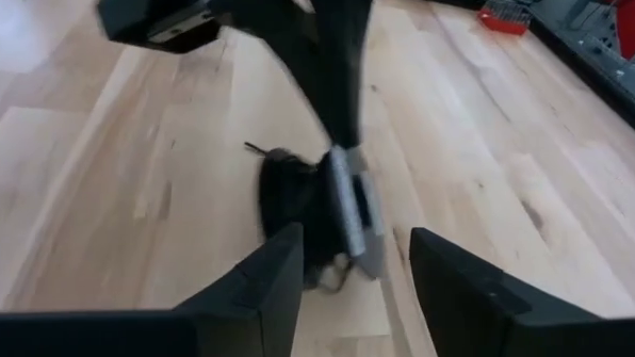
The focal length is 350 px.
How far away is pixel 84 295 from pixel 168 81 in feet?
0.561

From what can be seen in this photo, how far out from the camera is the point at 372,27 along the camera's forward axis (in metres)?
0.418

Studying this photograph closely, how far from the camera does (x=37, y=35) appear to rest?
0.897ft

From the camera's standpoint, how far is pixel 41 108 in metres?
0.225

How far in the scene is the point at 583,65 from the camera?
1.505 feet

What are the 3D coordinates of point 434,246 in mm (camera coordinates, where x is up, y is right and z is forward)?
(-18, 30, 88)

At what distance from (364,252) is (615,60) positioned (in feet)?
10.459

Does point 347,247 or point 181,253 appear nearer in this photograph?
point 347,247

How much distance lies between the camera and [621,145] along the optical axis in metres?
0.357

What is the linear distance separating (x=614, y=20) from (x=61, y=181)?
346.0 cm

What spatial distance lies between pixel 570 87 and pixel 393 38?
0.780 feet

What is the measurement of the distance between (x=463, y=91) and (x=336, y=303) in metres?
0.282

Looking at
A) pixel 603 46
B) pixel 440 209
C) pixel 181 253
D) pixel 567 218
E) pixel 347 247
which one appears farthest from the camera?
pixel 603 46

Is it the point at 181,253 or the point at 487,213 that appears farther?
the point at 487,213

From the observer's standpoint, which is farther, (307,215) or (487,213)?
(487,213)

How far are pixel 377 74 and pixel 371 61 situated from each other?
0.023 metres

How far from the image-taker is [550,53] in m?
0.494

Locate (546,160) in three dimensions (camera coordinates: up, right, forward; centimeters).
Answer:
(1.6, 20.8, 30.6)

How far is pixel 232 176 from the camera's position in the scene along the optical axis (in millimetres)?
220

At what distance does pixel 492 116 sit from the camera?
338mm

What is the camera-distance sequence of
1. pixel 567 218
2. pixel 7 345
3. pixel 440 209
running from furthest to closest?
pixel 567 218, pixel 440 209, pixel 7 345

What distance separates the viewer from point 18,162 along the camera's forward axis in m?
0.195

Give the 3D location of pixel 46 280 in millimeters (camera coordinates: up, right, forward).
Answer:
(-46, -123, 158)
